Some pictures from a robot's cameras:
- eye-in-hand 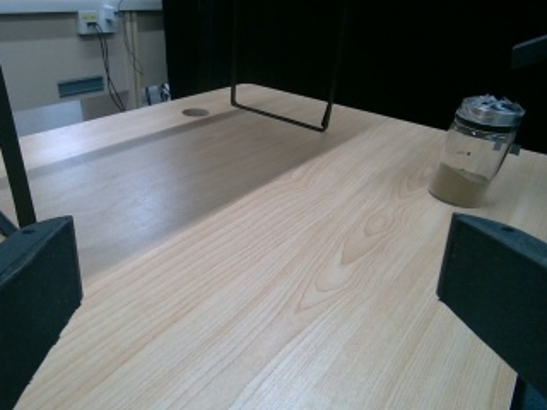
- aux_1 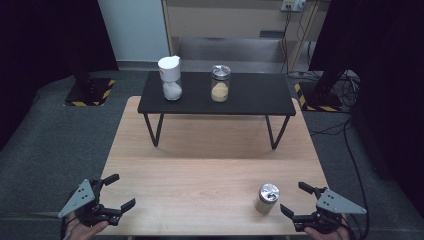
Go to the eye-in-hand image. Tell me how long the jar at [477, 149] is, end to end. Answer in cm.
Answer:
11.2 cm
